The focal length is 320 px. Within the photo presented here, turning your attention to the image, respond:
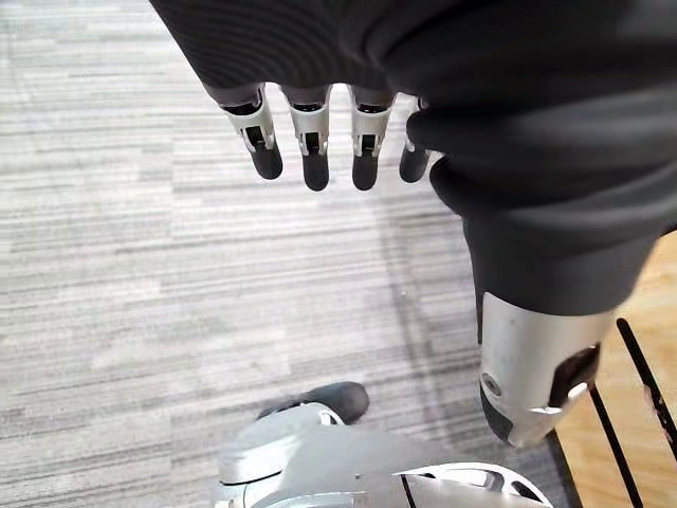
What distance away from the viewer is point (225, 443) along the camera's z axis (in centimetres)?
48.9

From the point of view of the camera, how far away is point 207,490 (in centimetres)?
46.3

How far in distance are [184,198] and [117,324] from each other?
262 millimetres

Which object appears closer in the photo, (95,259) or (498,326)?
(498,326)

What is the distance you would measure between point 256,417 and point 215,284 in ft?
0.788

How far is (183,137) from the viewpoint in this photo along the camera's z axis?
70.1cm

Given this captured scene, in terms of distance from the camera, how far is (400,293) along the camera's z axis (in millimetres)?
612

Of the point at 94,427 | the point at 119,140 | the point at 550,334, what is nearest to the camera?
the point at 550,334

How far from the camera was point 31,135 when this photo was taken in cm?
65.3

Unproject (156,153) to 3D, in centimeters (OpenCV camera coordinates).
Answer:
(-40.4, -22.8, 67.5)

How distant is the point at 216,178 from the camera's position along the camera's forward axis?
2.198ft

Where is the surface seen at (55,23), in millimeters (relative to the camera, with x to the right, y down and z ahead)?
(-749, -610, 800)

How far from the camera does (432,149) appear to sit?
66 millimetres

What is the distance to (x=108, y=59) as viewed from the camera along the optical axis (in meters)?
0.767

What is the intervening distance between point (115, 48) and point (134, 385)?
2.666ft

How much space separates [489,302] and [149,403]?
58.5 cm

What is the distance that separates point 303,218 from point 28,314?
1.610 feet

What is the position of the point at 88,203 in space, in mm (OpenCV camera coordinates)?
(-497, -112, 612)

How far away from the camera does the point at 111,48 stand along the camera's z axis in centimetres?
78.6

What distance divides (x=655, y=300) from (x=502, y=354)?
35.8cm

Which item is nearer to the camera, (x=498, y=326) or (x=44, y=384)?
(x=498, y=326)

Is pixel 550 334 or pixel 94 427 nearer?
pixel 550 334

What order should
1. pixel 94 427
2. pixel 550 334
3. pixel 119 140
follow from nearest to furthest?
pixel 550 334, pixel 94 427, pixel 119 140
